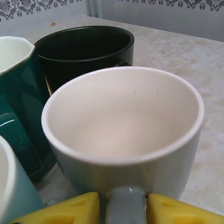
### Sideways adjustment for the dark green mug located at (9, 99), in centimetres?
7.0 cm to the left

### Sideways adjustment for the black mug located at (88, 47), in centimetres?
3.7 cm to the left

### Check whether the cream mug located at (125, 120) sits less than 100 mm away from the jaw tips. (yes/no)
yes

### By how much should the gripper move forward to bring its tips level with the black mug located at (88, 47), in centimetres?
approximately 16.6 cm

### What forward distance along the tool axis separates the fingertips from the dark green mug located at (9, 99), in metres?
approximately 0.051 m

